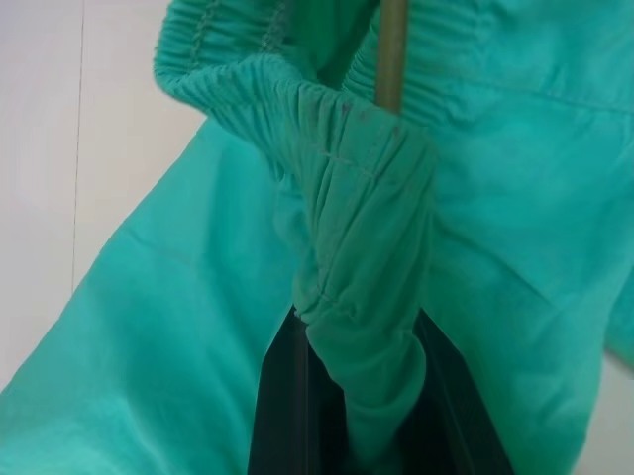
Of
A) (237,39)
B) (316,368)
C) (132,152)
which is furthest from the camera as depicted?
(132,152)

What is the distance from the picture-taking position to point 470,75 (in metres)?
0.10

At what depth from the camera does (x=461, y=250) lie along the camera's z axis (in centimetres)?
9.7

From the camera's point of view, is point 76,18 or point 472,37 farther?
point 76,18

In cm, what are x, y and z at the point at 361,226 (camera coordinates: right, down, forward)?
(0.6, -0.2, 5.7)

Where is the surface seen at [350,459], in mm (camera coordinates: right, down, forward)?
(5, 35, 61)

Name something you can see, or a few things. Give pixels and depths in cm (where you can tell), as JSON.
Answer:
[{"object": "wire hanger", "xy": [390, 55]}, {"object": "gathered waistband", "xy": [363, 228], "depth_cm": 5.7}]

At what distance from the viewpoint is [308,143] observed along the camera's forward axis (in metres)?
0.06

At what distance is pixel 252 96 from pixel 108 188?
18.5 cm

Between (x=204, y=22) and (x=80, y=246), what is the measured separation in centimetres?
18.2

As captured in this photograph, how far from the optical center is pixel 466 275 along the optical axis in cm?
9.7

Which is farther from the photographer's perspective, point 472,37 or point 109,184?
point 109,184

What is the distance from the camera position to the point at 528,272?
0.10 m

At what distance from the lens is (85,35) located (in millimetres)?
275

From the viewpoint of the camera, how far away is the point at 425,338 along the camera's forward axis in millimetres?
63

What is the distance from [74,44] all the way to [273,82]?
288 mm

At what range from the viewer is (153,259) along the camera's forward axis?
124 mm

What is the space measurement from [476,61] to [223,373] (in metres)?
0.10
